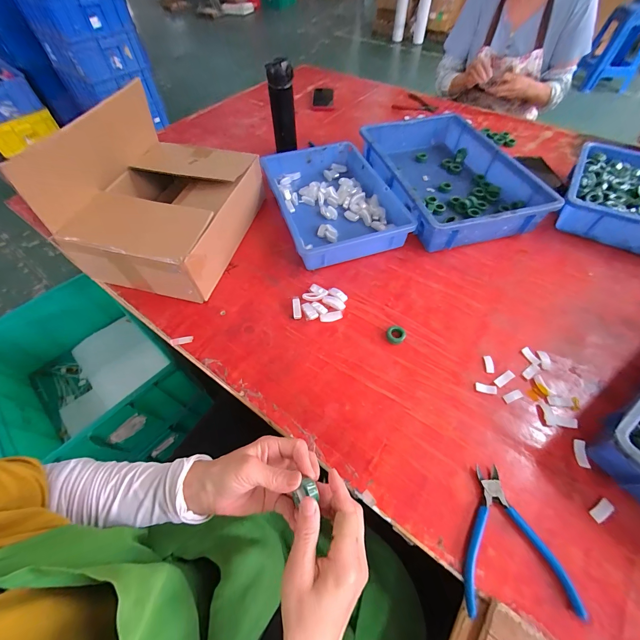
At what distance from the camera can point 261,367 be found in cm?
46.8

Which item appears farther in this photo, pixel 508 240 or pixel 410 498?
pixel 508 240

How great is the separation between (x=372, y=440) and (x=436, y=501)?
4.10 inches

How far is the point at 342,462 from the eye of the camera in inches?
15.45

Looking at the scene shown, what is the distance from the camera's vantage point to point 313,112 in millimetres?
987

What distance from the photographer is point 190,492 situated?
312mm

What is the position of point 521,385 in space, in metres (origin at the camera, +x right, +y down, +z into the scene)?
(0.308, 0.099, 0.446)

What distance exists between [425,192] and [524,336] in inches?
16.93

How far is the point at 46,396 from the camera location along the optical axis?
94.3 centimetres

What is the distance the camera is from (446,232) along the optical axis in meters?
0.569

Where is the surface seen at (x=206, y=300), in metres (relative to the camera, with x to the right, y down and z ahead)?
(-0.211, -0.036, 0.544)

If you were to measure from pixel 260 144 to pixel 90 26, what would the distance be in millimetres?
1642

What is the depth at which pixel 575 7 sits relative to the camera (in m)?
0.909

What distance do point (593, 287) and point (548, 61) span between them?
997 millimetres

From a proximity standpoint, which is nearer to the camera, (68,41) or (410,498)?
(410,498)

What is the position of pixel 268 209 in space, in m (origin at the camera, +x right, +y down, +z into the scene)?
(-0.127, -0.273, 0.723)

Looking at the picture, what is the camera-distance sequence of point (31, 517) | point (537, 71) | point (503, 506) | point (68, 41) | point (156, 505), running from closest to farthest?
point (31, 517)
point (156, 505)
point (503, 506)
point (537, 71)
point (68, 41)

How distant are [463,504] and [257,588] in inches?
10.71

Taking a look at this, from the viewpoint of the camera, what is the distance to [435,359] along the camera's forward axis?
477mm

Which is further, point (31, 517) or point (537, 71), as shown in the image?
point (537, 71)

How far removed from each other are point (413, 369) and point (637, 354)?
37.7cm

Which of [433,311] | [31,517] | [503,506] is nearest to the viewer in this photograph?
[31,517]

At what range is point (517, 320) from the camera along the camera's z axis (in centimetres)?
51.8
